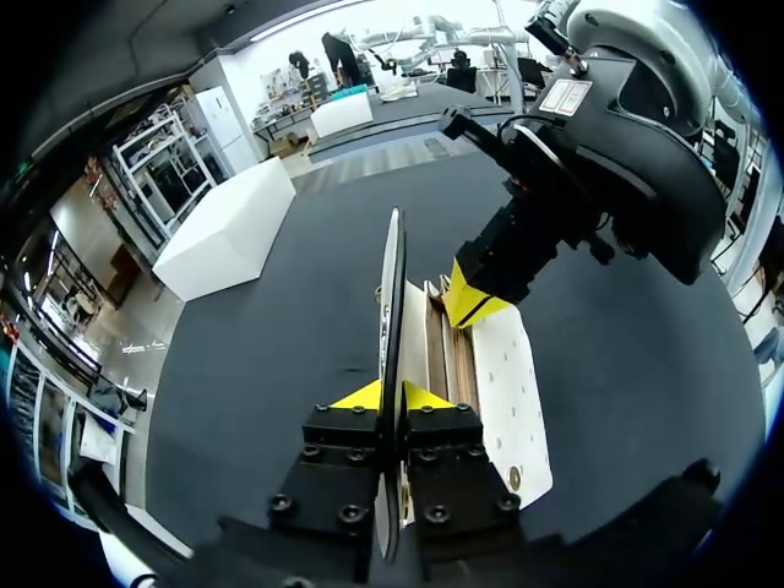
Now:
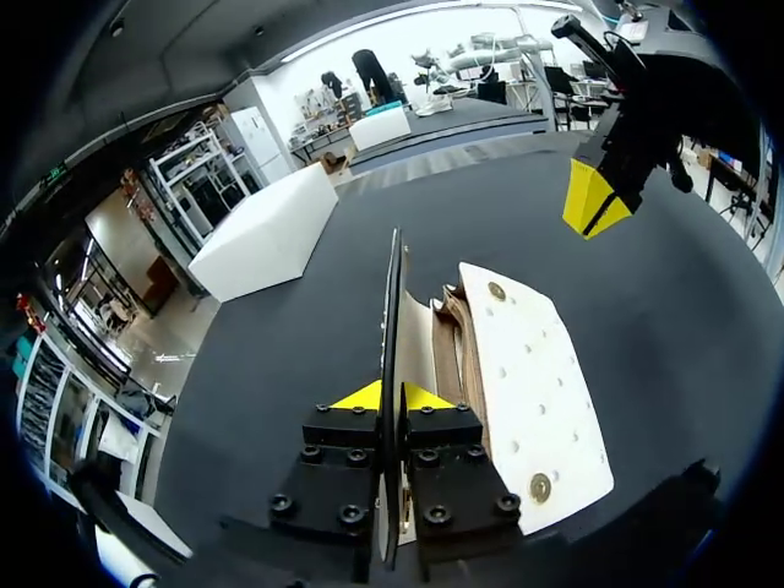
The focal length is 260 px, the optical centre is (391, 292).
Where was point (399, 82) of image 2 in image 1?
[368, 63]
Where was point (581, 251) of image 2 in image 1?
hidden
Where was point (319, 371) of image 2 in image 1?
[281, 373]
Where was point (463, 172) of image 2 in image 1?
[421, 169]
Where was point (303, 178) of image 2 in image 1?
[262, 174]
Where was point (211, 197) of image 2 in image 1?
[172, 181]
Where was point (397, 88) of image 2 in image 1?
[365, 69]
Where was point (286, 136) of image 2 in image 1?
[249, 116]
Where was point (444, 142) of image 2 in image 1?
[405, 132]
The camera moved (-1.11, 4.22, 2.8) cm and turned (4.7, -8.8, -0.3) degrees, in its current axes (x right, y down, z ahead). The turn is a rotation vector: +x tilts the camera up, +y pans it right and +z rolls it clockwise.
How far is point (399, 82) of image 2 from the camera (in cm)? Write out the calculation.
Match in image 1: (368, 63)
Lens distortion: too large to triangulate
Depth: about 361.7 cm
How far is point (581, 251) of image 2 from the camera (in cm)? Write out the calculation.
Match in image 1: hidden, so can't triangulate
Depth: about 31.0 cm
